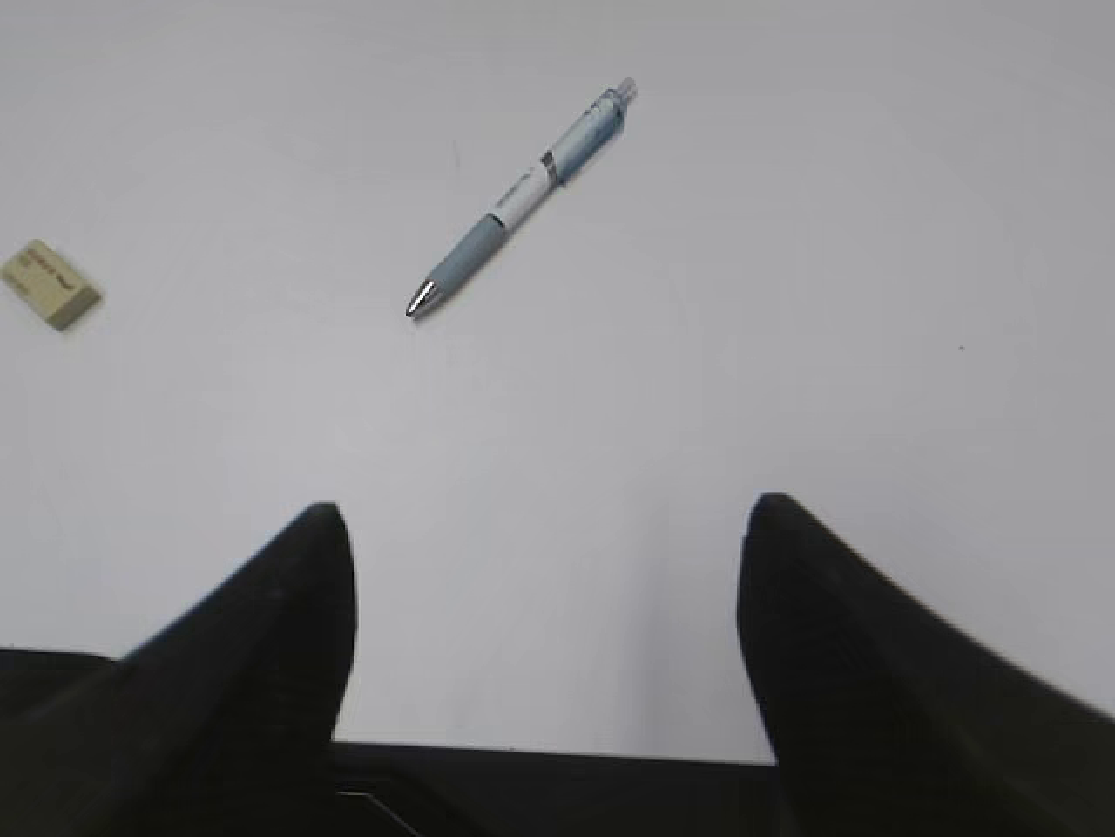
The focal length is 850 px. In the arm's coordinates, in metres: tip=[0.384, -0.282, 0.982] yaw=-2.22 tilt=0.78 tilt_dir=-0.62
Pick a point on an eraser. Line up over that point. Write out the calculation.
Eraser: pixel (37, 271)
Spot straight below the gripper: (558, 645)
Error right in the image ≈ -0.201 m
Error up in the image ≈ 0.142 m
Image right, in the arm's axes = (cos(yaw), sin(yaw)) = (cos(-2.22), sin(-2.22)) = (-0.605, -0.797)
Image up, in the arm's axes = (-sin(yaw), cos(yaw)) = (0.797, -0.605)
Move = error right × image right + error up × image up = -0.201 × (-0.605, -0.797) + 0.142 × (0.797, -0.605) = (0.235, 0.074) m
Target = tip + move = (0.384, -0.282) + (0.235, 0.074) = (0.619, -0.208) m
Length of the move = √(0.235² + 0.074²) = 0.246 m
Lined up already (within 0.02 m)? 0.246 ≥ 0.02, so no
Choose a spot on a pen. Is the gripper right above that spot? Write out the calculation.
Pen: pixel (601, 121)
Spot straight below the gripper: (558, 645)
Error right in the image ≈ 0.021 m
Error up in the image ≈ 0.213 m
Image right, in the arm's axes = (cos(yaw), sin(yaw)) = (cos(-2.22), sin(-2.22)) = (-0.605, -0.797)
Image up, in the arm's axes = (-sin(yaw), cos(yaw)) = (0.797, -0.605)
Move = error right × image right + error up × image up = 0.021 × (-0.605, -0.797) + 0.213 × (0.797, -0.605) = (0.157, -0.146) m
Target = tip + move = (0.384, -0.282) + (0.157, -0.146) = (0.541, -0.428) m
Length of the move = √(0.157² + (-0.146)²) = 0.214 m
Lined up (within 0.02 m)? 0.214 ≥ 0.02, so no
